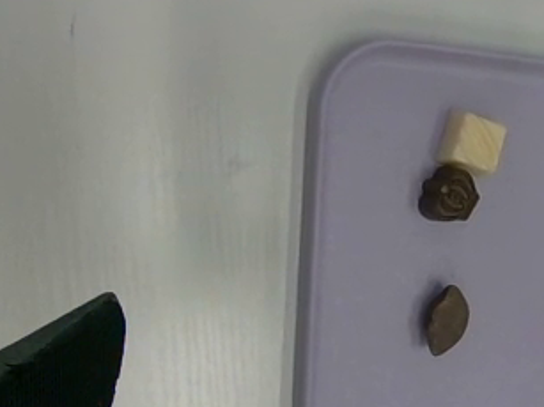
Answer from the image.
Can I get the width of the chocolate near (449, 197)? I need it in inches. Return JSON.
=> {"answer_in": 1.0}
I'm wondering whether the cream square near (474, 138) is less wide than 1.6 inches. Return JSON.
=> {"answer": true}
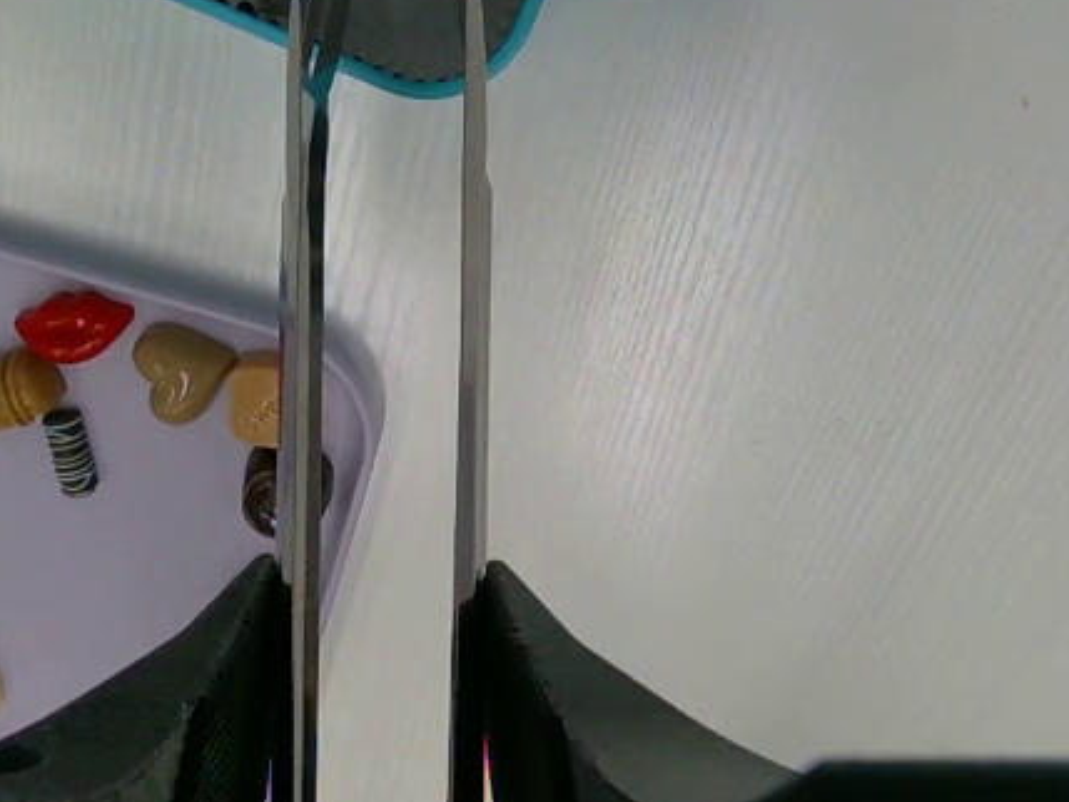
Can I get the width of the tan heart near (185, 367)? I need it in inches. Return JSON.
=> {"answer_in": 1.0}
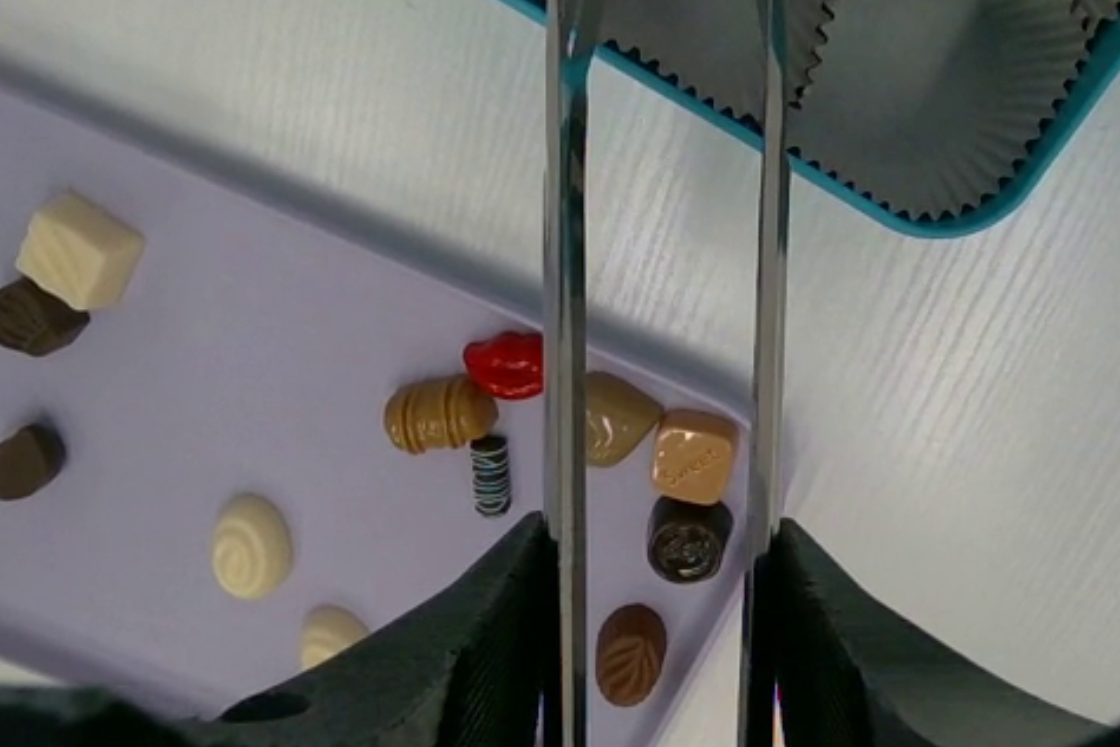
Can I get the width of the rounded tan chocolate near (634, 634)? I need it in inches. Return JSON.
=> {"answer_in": 0.9}
